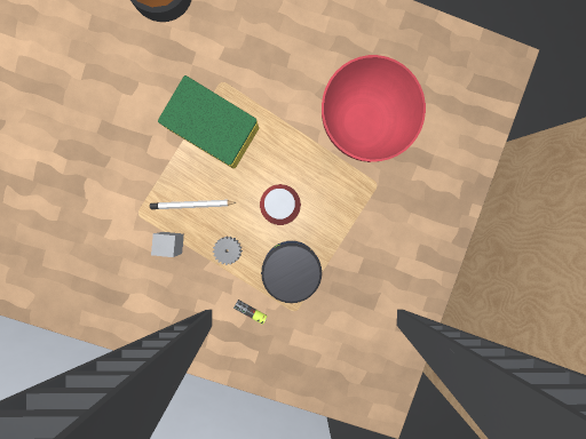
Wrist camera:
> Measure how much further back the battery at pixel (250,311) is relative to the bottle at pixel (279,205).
Close to 12.0 centimeters.
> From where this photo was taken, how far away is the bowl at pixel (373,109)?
It's 37.1 centimeters away.
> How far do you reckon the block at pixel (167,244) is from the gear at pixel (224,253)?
The distance is about 7.7 centimeters.
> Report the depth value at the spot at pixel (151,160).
About 36.7 centimeters.
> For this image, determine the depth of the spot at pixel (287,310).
Around 38.1 centimeters.
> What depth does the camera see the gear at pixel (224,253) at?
About 36.1 centimeters.
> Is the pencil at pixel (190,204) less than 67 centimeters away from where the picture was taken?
Yes
